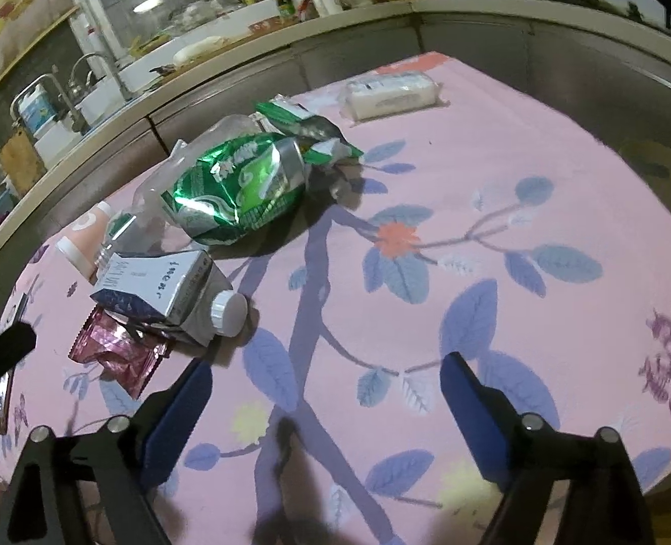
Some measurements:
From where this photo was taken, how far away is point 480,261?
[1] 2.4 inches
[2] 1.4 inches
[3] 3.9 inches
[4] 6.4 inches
[4] 6.4 inches
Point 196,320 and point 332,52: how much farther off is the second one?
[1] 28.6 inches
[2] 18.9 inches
[2] 18.9 inches
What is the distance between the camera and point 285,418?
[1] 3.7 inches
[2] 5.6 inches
[2] 5.6 inches
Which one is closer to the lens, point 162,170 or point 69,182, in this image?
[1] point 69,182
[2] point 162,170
[2] point 162,170
